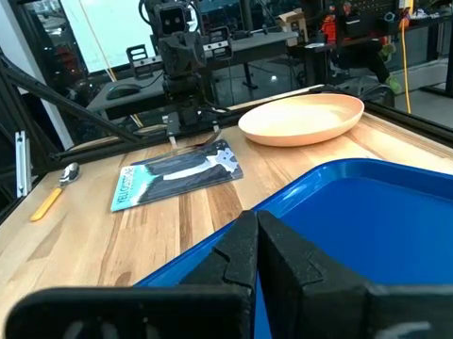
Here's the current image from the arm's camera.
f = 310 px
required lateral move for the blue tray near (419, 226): right
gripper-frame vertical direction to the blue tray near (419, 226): down
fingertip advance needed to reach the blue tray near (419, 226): 7.0 inches
